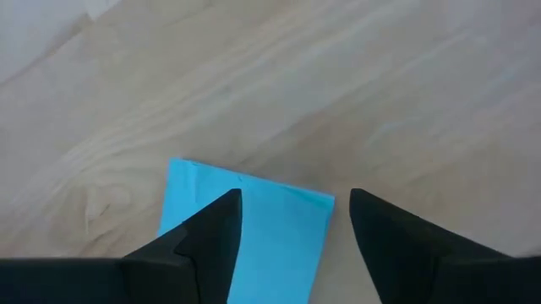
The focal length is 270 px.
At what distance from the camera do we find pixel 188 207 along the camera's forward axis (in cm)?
13.0

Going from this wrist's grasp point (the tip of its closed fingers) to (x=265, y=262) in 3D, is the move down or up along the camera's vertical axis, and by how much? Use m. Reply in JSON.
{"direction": "down", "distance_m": 0.030}

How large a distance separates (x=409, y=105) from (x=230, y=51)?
0.273ft

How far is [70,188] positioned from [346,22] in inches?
6.21

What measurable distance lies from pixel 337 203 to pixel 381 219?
4.5 centimetres

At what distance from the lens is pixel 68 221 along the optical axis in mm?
143

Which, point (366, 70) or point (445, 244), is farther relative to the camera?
point (366, 70)

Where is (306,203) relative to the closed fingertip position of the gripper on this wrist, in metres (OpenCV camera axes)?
(0.005, 0.002, 0.011)

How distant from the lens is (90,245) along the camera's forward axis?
0.468 ft

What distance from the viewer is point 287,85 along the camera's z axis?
123mm

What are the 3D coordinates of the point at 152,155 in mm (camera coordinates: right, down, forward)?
(-59, 1, 134)

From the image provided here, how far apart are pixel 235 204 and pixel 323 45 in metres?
0.079

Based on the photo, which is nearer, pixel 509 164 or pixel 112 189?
pixel 509 164

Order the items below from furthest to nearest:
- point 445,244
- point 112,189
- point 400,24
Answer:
point 112,189, point 400,24, point 445,244

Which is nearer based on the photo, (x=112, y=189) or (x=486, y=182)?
(x=486, y=182)

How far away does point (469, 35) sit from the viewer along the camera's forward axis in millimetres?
113

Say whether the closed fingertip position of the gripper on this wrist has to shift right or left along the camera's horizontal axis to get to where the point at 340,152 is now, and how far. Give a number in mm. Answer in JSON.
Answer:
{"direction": "right", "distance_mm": 20}

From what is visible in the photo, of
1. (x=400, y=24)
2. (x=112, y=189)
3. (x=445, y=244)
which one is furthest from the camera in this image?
(x=112, y=189)

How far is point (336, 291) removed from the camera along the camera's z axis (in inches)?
5.10

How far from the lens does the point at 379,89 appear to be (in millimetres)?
119

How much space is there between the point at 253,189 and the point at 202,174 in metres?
0.024

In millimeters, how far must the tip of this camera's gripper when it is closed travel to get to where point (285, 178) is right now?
20

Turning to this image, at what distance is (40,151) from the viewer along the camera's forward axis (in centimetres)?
14.1

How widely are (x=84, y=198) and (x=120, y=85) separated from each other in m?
0.062

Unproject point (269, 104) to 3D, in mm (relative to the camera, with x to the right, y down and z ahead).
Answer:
(-2, -23, 125)

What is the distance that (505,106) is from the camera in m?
0.114

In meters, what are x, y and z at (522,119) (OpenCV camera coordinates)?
(0.105, -0.015, 0.113)
